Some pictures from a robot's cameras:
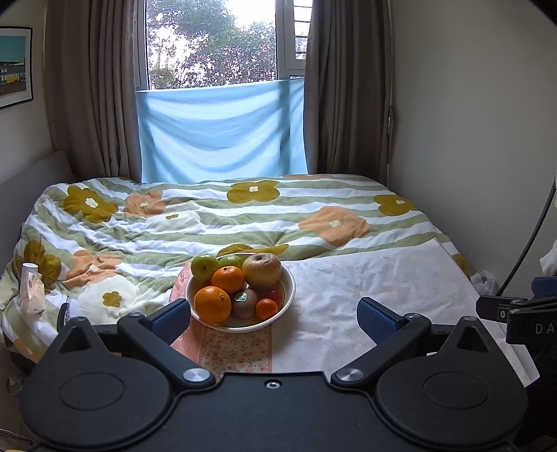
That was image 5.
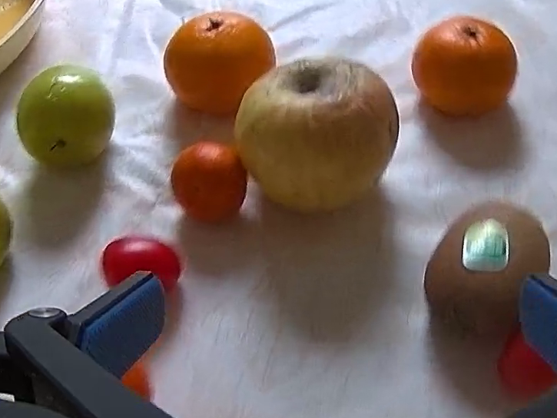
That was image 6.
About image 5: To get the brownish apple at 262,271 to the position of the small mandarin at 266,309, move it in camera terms 9 mm right, 55 mm down and 42 mm back.
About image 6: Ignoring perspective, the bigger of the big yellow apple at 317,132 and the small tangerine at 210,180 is the big yellow apple.
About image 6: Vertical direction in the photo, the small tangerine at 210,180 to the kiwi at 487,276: down.
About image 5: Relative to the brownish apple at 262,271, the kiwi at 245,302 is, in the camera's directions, 27 mm left, 47 mm down and 37 mm back.
